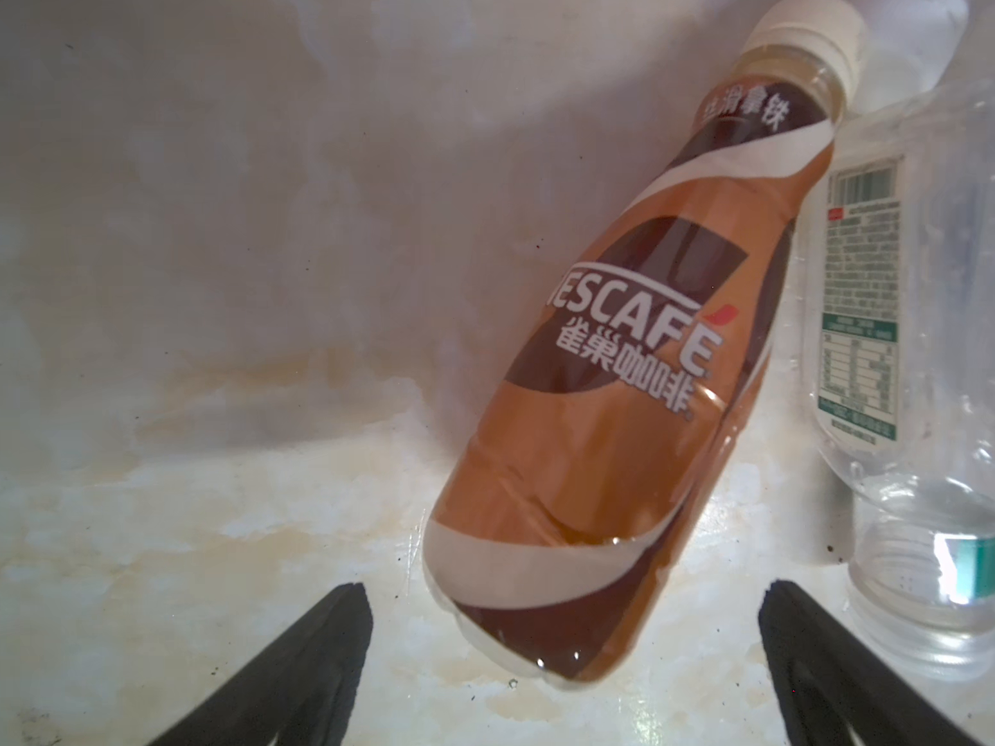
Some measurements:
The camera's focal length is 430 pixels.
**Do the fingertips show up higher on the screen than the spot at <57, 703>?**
yes

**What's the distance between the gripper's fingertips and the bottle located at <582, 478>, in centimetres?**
3.3 cm

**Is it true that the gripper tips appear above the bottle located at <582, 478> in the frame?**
no

